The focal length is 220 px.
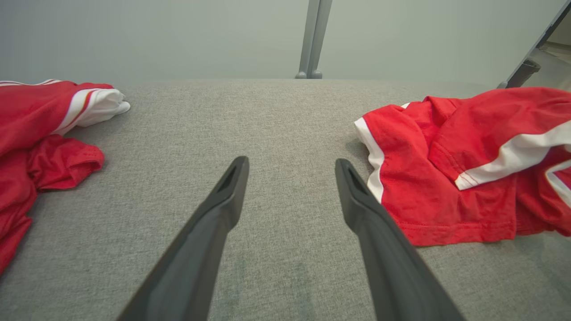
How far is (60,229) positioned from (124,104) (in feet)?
0.522

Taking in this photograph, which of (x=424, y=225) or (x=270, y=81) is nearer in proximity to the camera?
(x=424, y=225)

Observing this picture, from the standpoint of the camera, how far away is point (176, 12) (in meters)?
0.522

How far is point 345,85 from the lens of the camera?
39.8cm

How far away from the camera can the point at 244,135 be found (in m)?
0.253

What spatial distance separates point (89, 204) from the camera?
0.175 m

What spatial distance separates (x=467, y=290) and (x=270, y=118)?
25.5 cm

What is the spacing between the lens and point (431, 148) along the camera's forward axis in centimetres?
21.5

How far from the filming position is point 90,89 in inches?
8.24

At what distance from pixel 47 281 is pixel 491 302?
13.00 inches

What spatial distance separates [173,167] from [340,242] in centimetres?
16.9

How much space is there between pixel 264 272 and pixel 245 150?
0.404 ft

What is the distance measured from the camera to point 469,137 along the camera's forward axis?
203 mm

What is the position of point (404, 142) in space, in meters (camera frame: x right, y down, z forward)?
(0.112, -0.011, 0.203)

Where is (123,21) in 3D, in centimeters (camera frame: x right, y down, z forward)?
(-39.3, -32.1, 50.9)

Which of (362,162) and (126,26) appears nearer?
(362,162)

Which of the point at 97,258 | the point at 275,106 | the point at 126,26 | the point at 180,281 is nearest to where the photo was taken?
the point at 180,281

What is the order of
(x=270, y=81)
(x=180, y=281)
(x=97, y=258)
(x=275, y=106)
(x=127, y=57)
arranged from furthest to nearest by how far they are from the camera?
(x=127, y=57)
(x=270, y=81)
(x=275, y=106)
(x=97, y=258)
(x=180, y=281)

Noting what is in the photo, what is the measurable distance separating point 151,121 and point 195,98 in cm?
7.2

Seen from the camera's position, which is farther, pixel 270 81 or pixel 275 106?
pixel 270 81

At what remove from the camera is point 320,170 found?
0.228 m

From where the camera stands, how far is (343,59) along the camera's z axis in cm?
72.1

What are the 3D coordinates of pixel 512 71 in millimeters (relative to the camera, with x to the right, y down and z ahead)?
(1018, -368, 921)
